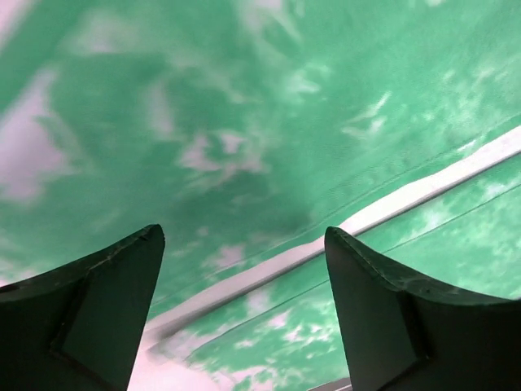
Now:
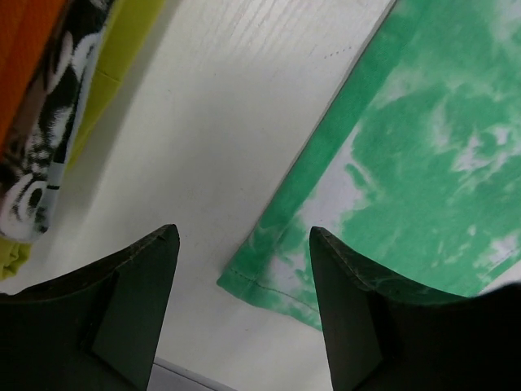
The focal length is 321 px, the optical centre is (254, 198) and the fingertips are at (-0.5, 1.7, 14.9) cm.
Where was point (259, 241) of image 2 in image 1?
out of view
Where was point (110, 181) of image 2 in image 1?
out of view
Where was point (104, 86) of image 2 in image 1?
out of view
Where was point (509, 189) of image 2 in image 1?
[237, 202]
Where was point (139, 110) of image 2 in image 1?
out of view
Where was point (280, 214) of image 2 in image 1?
out of view
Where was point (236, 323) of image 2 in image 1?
out of view
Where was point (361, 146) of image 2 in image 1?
[57, 98]
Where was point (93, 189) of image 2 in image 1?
out of view
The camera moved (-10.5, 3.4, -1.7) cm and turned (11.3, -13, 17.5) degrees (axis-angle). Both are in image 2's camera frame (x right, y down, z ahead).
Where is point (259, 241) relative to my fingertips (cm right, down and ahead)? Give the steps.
Same point in image 1: out of view, so can't triangulate
Depth ≈ 18.2 cm
Right of the camera = (x - centre x) · depth / focal length = (259 - 254) · 18.2 / 321 = 0.3 cm
Down from the camera = (y - centre y) · depth / focal length = (241 - 198) · 18.2 / 321 = 2.4 cm
From the fingertips = (right, down, depth) - fingertips = (0.3, 2.4, 18.2) - (-0.5, 1.7, 14.9) = (0.8, 0.7, 3.3) cm
If I closed now, would that point be between the fingertips? no
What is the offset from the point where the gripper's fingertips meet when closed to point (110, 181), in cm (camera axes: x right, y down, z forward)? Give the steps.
Same point in image 1: out of view, so can't triangulate
Depth ≈ 16.6 cm
Right of the camera = (x - centre x) · depth / focal length = (110 - 254) · 16.6 / 321 = -7.4 cm
Down from the camera = (y - centre y) · depth / focal length = (181 - 198) · 16.6 / 321 = -0.9 cm
From the fingertips = (right, down, depth) - fingertips = (-7.4, -0.9, 16.6) - (-0.5, 1.7, 14.9) = (-6.9, -2.6, 1.7) cm
If I closed now, would that point be between the fingertips? no
